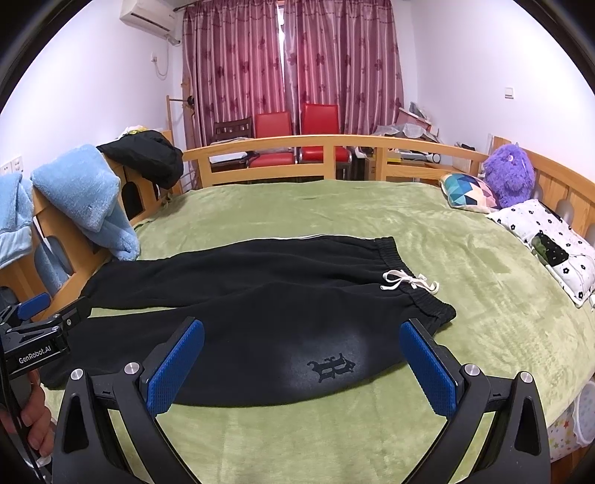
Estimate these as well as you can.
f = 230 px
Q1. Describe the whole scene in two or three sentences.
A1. A pair of black pants is laid out flat on a bed with a green cover and a wooden frame, with the gripper's blue-padded jaws in the foreground. Towels and a dark garment hang over the frame on the left, and pillows and a fluffy purple item sit on the right. Behind the bed are red chairs and patterned pinkish curtains, with an air conditioner high on the left wall.

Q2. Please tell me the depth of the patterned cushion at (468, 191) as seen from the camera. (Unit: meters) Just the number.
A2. 0.874

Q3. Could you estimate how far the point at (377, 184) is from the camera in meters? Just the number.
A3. 1.065

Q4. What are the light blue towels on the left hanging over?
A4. The wooden bed rail

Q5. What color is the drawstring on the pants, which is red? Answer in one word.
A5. White

